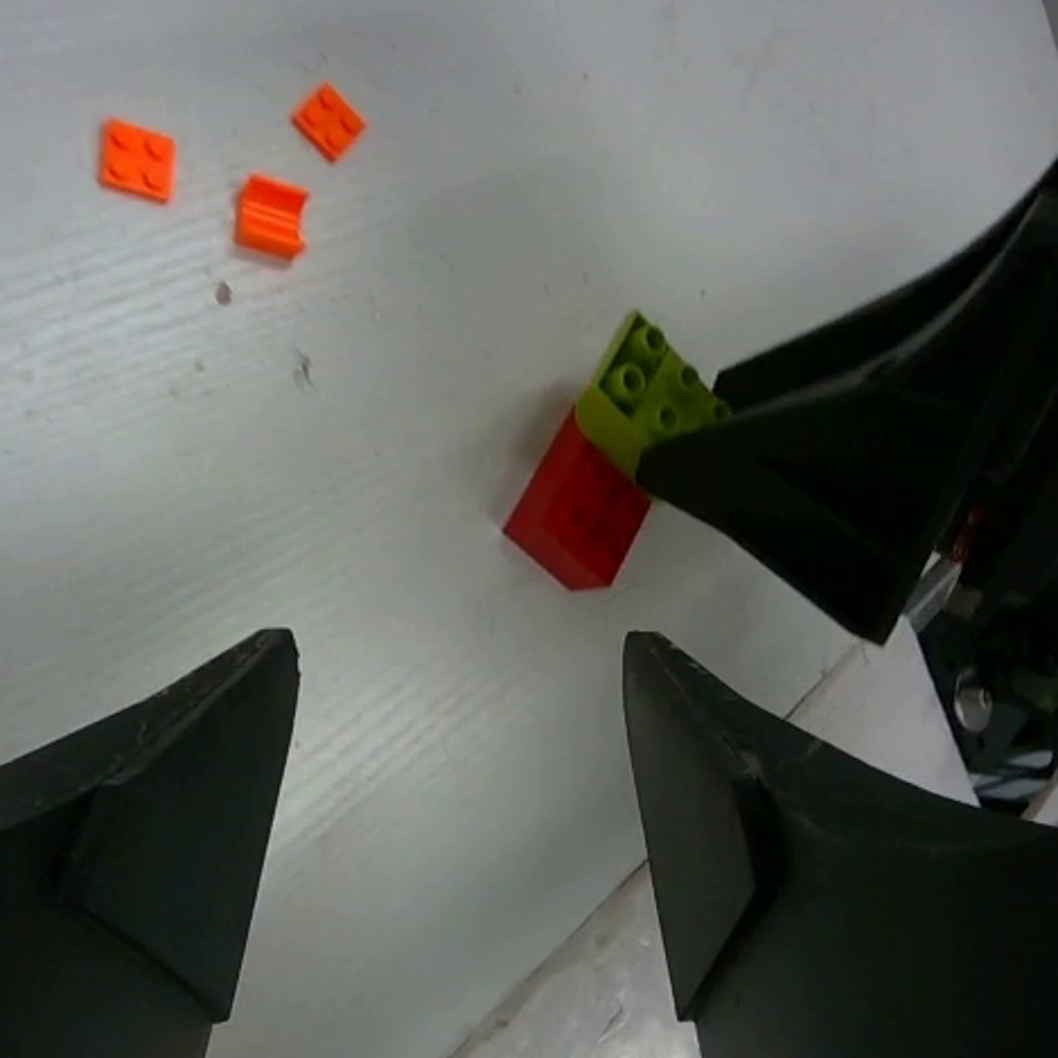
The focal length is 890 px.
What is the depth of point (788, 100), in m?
0.369
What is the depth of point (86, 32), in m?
0.210
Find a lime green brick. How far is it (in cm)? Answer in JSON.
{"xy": [648, 395], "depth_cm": 24.8}
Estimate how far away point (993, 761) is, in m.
0.397
